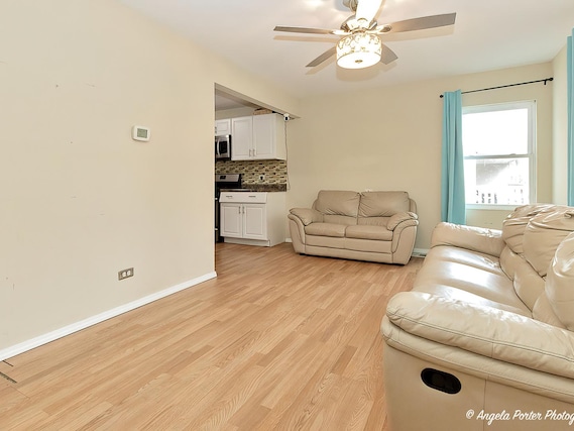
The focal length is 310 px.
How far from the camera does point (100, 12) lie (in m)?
2.38

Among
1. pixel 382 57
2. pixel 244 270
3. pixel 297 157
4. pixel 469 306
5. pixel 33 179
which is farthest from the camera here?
pixel 297 157

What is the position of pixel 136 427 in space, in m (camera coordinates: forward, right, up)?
(1.33, -0.65, -0.91)

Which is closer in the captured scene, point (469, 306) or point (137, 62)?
point (469, 306)

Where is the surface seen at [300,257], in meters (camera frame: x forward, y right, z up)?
(4.49, 0.19, -0.62)

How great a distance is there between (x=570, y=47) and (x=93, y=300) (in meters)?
4.65

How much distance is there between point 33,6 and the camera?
2016mm

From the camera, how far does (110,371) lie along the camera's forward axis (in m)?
1.74

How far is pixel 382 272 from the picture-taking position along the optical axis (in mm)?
3750

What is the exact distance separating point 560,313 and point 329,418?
0.99m

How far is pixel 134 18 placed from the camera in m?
2.63

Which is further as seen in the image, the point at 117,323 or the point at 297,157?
the point at 297,157

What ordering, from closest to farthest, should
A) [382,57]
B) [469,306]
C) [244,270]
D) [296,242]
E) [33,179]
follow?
1. [469,306]
2. [33,179]
3. [382,57]
4. [244,270]
5. [296,242]

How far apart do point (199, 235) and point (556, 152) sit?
4.32m

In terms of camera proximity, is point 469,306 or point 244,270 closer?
point 469,306

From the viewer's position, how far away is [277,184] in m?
5.67

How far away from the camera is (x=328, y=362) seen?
1.80 meters

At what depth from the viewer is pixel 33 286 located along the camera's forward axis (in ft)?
6.73

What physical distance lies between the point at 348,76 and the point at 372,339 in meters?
3.62

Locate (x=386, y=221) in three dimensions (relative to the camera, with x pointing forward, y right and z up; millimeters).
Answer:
(4479, 1467, -90)

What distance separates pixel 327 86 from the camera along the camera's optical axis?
15.7 feet

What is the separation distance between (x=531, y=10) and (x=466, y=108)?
1674 mm

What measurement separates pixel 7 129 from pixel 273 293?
2320mm
